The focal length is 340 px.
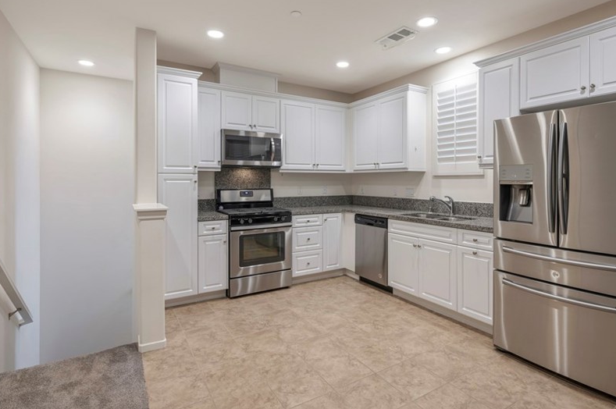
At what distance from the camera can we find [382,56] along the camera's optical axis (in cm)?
376

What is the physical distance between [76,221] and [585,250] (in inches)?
209

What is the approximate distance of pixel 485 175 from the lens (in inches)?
137

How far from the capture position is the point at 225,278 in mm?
3997

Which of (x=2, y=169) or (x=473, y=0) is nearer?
(x=473, y=0)

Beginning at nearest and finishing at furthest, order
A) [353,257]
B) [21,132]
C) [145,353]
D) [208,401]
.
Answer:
1. [208,401]
2. [145,353]
3. [21,132]
4. [353,257]

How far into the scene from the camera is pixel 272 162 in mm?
4341

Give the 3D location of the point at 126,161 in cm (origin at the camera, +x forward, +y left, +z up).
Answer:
(479, 245, 60)

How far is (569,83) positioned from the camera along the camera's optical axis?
2.44m

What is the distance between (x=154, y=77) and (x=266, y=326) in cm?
251

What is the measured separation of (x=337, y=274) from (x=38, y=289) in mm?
3653

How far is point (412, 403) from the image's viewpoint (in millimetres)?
2146

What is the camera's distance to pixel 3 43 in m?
2.92

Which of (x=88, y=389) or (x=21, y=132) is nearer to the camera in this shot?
(x=88, y=389)

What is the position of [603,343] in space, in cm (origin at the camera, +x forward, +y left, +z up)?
(206, -181, -85)

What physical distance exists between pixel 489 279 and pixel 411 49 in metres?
2.44

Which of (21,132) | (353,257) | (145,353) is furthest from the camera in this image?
(353,257)

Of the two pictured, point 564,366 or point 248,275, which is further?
point 248,275

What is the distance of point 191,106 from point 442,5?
2.66m

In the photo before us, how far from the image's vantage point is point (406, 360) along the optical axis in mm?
2635

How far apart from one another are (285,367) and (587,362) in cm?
199

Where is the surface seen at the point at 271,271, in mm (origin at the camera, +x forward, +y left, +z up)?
(4231, 428, -791)

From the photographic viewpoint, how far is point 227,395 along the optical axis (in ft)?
7.52
